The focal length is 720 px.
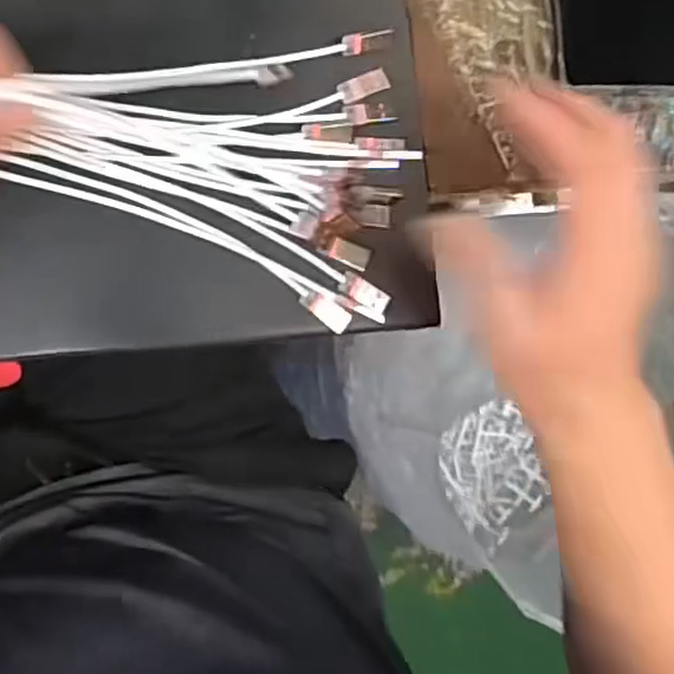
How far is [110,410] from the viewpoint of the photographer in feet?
1.721

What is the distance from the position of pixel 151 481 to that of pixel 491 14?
0.364 metres

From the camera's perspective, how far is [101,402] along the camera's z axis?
521mm

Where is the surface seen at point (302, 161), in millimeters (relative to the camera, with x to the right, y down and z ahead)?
(-20, -94, 371)

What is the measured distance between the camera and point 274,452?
57.3 cm

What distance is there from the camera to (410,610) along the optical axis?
136.8 centimetres

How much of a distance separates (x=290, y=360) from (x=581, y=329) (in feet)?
2.162

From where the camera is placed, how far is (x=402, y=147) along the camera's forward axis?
0.389 metres

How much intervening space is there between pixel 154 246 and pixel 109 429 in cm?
14.1

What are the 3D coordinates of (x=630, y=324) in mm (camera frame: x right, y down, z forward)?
(125, -11, 357)

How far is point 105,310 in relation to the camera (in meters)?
0.538

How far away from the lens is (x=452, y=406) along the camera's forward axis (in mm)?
654

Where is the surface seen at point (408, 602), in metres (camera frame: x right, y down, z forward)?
(0.097, 0.428, 1.371)

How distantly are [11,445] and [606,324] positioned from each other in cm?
37.9

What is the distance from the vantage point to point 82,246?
516 millimetres

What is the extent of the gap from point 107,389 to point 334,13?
0.312 meters

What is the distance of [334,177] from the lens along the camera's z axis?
37.1cm

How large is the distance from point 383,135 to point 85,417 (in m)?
0.296

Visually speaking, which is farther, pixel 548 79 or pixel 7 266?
pixel 7 266
